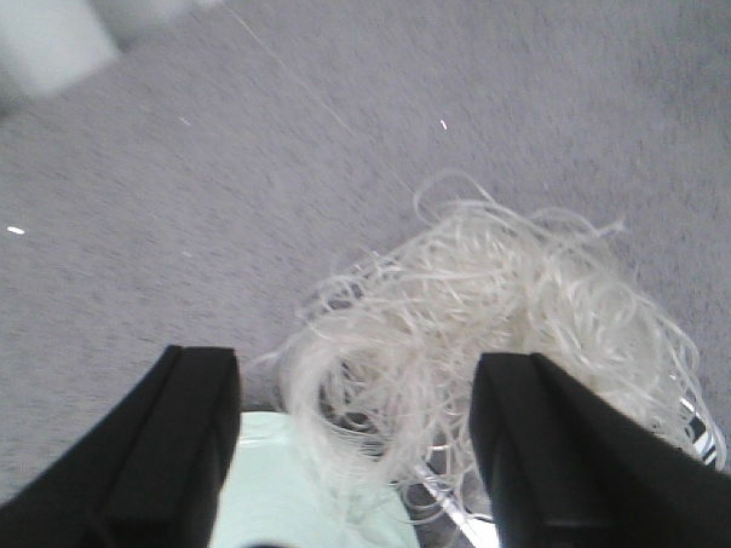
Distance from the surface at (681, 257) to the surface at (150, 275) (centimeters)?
The distance is about 36.9 centimeters.
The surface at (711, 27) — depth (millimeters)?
The surface at (711, 27) sits about 507 millimeters away.
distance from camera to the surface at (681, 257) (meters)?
About 0.413 meters from the camera.
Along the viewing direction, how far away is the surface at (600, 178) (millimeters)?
444 millimeters from the camera.
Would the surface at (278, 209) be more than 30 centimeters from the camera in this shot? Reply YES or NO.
YES
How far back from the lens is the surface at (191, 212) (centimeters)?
Approximately 44.2 centimeters.
